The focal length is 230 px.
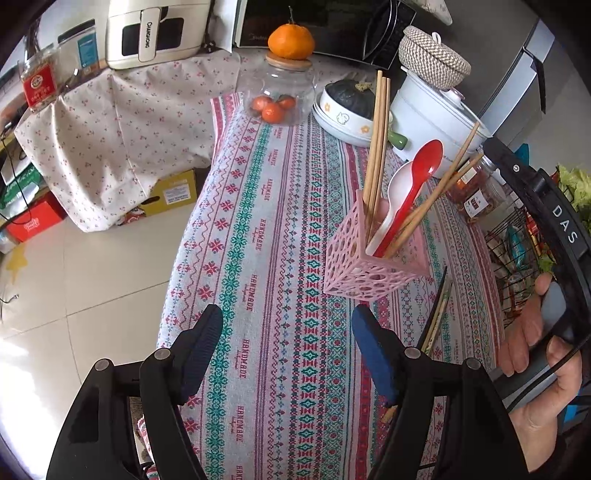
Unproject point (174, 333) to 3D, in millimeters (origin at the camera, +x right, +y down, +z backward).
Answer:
(-115, 85, -198)

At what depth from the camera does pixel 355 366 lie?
225 millimetres

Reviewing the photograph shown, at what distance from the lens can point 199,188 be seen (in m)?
0.60

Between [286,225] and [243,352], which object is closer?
[243,352]

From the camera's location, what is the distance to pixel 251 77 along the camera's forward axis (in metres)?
0.32

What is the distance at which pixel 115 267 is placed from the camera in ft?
1.62

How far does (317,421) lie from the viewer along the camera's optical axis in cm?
18.8

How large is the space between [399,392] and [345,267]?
152 mm

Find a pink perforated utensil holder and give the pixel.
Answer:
(373, 254)

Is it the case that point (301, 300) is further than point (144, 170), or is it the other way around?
point (144, 170)

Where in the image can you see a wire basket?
(517,258)

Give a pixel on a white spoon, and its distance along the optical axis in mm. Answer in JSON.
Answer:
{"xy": [397, 188], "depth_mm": 197}

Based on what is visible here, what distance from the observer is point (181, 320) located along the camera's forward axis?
0.21 meters

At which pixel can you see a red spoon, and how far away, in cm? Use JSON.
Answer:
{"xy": [421, 173], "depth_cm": 18.0}

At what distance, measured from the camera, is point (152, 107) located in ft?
1.22

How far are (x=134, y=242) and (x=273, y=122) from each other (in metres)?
0.49

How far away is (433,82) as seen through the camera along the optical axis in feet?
1.04

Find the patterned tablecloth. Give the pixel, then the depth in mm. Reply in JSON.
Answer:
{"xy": [266, 258], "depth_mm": 263}

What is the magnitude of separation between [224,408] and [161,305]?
407mm

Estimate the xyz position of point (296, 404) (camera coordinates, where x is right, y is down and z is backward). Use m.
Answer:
(0.008, 0.161, -0.194)

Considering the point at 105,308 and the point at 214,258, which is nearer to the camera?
the point at 214,258
